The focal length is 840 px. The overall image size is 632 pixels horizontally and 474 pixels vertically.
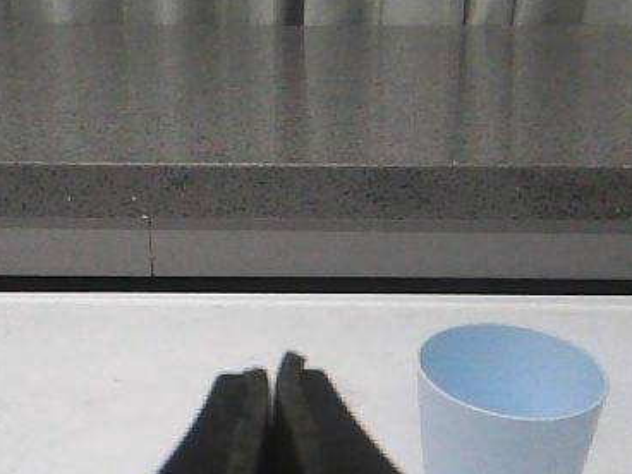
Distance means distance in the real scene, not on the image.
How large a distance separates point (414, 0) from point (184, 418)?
822 millimetres

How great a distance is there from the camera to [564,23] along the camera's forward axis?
1.19m

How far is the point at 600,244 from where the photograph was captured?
59.6 cm

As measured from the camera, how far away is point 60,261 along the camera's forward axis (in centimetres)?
58.2

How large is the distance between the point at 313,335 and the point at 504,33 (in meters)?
0.67

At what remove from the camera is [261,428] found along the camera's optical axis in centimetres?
10.6

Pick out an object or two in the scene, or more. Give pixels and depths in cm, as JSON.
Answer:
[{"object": "cup", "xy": [509, 440], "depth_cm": 32.7}]

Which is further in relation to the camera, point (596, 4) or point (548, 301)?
point (596, 4)

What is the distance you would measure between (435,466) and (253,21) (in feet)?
2.90

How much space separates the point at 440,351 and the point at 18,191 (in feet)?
1.05

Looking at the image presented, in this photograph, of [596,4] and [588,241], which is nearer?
[588,241]

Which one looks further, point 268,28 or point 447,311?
point 268,28

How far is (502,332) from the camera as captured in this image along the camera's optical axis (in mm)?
388

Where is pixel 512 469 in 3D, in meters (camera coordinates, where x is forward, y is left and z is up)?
(0.335, -0.076, -0.090)

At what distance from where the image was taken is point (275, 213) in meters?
0.56

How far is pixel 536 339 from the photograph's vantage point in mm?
385

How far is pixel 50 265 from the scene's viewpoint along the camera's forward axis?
1.914 ft

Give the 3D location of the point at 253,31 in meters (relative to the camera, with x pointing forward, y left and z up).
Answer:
(1.079, 0.081, 0.264)
